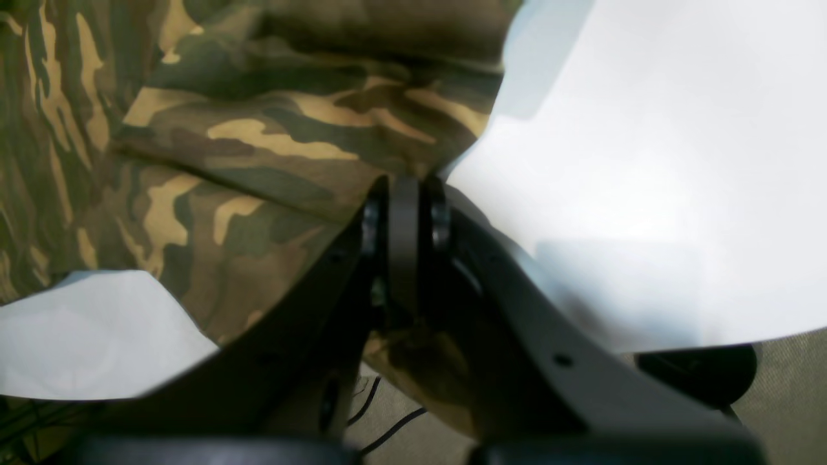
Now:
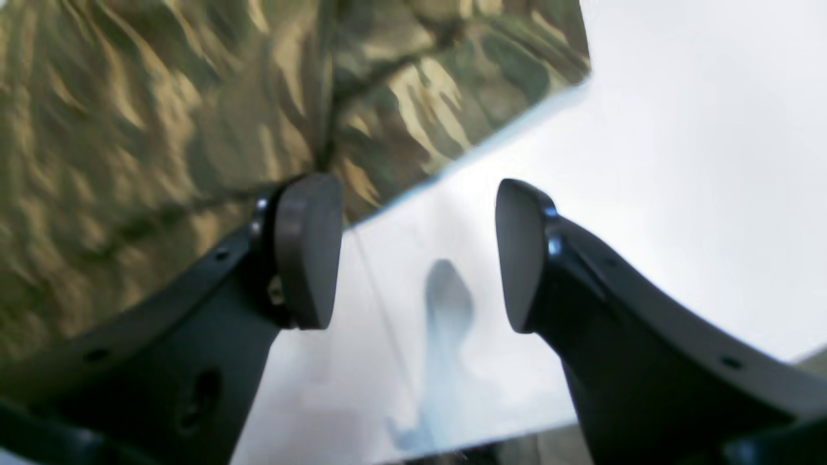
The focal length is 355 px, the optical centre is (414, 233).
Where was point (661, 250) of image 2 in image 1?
[818, 71]
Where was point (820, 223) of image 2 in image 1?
out of view
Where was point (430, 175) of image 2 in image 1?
out of view
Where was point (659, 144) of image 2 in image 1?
out of view
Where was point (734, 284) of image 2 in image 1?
out of view
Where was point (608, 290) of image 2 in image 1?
on the gripper
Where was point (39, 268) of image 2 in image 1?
out of view
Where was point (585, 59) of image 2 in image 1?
out of view
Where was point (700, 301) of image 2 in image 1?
out of view
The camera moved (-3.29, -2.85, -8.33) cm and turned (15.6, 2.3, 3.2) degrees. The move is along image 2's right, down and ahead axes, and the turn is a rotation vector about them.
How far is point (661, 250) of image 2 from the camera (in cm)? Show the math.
Match in image 1: (818, 71)
Lens distortion: too large to triangulate
Estimated depth ≈ 17.6 cm
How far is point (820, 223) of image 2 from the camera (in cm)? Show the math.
Match in image 1: out of view, so can't triangulate
Estimated depth ≈ 15.9 cm
